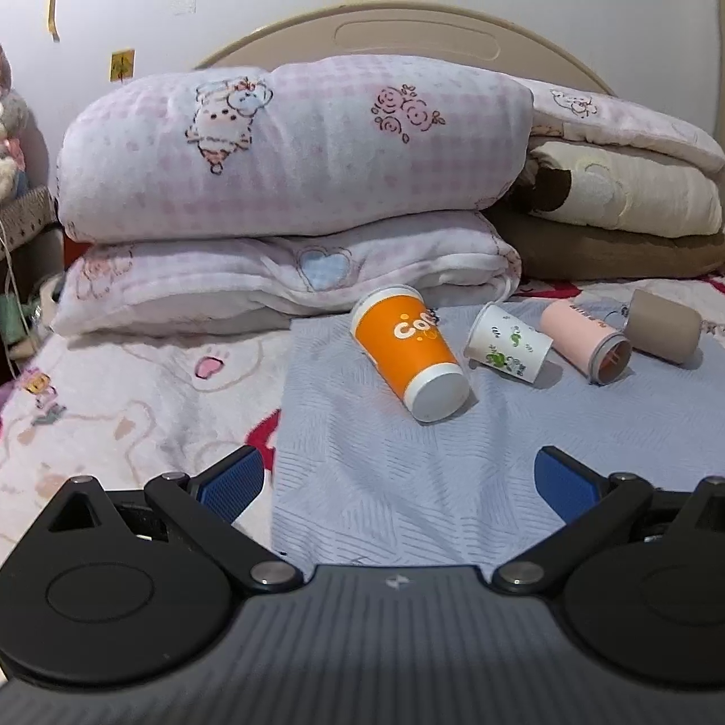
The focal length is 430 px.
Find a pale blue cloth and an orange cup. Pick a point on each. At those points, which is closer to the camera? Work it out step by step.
Pale blue cloth: at (371, 486), depth ≈ 31.3 cm
Orange cup: at (394, 324), depth ≈ 40.2 cm
Comparison: 31.3 < 40.2
Answer: pale blue cloth
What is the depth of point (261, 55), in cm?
76.1
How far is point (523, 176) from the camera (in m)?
0.648
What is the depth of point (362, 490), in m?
0.308
